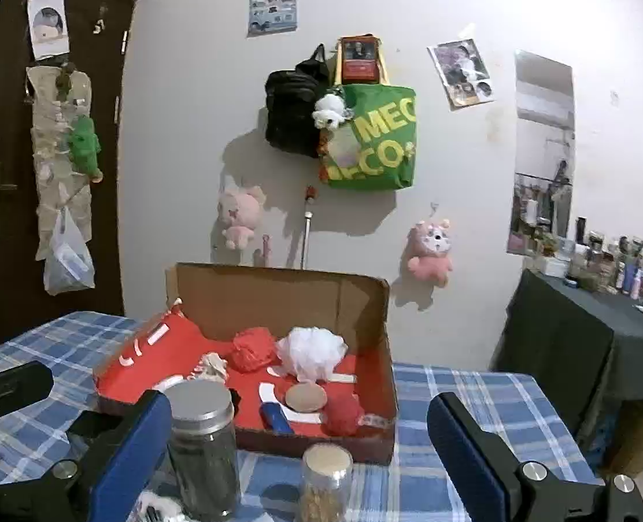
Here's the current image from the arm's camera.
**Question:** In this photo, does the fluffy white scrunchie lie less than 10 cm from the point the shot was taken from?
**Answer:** no

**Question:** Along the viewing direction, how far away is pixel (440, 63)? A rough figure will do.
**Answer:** 121 cm

